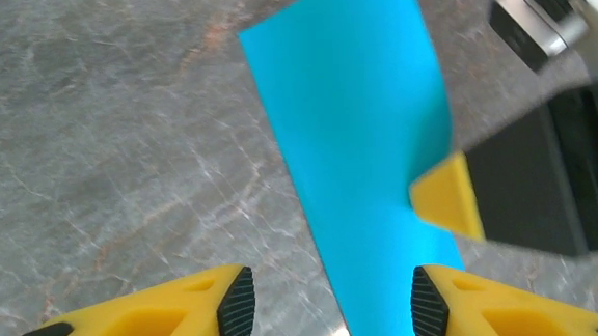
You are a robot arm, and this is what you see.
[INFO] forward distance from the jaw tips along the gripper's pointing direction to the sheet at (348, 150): 11 centimeters
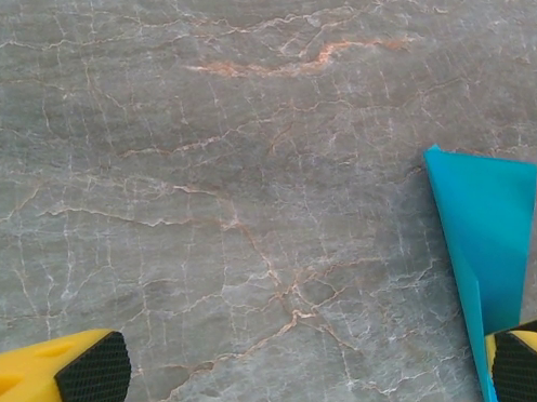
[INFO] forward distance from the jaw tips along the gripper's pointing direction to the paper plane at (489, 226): 19 centimeters
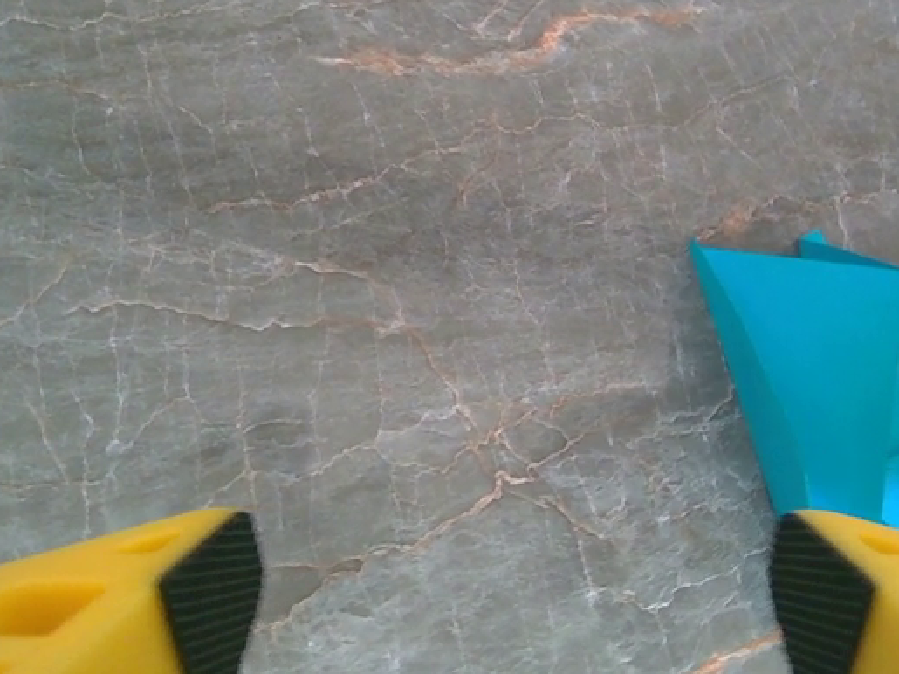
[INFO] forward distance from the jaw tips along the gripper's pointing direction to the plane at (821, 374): 15 centimeters
